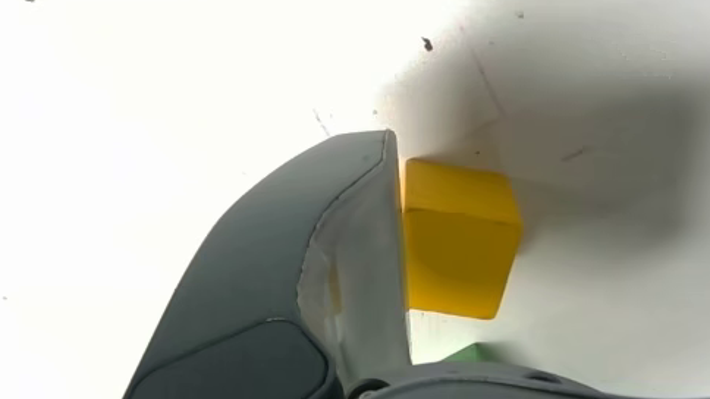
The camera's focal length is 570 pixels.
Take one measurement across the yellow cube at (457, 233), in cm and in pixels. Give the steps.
Real size ≈ 5.5 cm
Endpoints: (446, 315), (467, 168)
Apparent size = sqrt((467 - 446)^2 + (315 - 168)^2) = 148 px
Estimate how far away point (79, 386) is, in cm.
27.8
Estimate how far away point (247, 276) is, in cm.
8.2
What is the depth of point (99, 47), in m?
0.206
